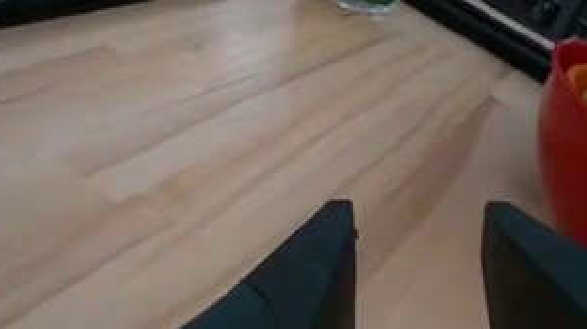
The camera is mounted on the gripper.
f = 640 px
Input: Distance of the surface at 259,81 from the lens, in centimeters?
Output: Looks like 47.0 cm.
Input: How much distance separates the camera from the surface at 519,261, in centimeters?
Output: Close to 8.5 cm.
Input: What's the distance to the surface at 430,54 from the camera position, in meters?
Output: The surface at 430,54 sits about 0.636 m away.
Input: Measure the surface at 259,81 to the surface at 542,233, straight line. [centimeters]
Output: About 39.1 cm apart.
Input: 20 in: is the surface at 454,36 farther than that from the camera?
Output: yes
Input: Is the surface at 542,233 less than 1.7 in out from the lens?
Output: no
